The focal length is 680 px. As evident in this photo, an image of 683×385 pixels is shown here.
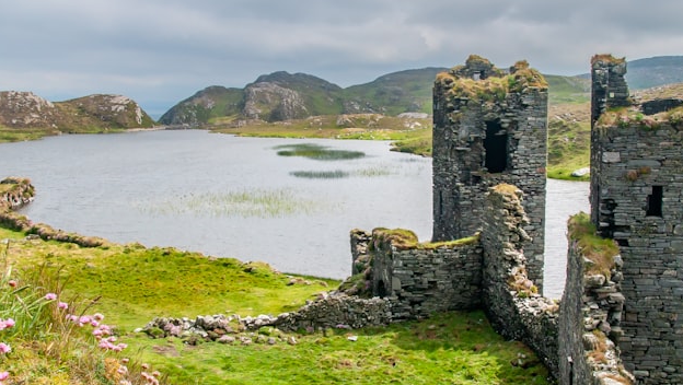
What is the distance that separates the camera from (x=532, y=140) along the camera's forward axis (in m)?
21.4

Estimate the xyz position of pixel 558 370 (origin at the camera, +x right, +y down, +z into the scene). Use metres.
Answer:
(4.29, 3.51, 13.15)

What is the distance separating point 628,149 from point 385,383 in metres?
6.57

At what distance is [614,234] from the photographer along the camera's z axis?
1225cm

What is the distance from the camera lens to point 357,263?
2294 centimetres

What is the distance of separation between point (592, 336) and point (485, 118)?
40.8ft

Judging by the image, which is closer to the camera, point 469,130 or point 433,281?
point 433,281

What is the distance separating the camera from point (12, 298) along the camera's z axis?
6710 mm

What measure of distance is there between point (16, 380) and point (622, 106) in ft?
39.2

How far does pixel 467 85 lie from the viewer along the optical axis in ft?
71.1

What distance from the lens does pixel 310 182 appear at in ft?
237

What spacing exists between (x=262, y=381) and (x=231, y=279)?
13.0 metres

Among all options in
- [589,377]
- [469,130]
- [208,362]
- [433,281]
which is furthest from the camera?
[469,130]

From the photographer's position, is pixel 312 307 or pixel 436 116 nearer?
pixel 312 307

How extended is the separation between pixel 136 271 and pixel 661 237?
20.0 metres

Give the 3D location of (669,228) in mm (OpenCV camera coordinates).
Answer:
(5962, 644, 12062)

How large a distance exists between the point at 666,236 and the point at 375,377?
634 centimetres

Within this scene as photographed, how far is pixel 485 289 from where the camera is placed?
692 inches

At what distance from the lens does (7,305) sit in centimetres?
657

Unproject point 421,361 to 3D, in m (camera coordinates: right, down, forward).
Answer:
(1.80, 3.76, 15.02)

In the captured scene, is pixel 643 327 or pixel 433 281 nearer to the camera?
pixel 643 327

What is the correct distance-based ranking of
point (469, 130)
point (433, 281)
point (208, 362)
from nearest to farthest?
point (208, 362)
point (433, 281)
point (469, 130)

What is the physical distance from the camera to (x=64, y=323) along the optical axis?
284 inches
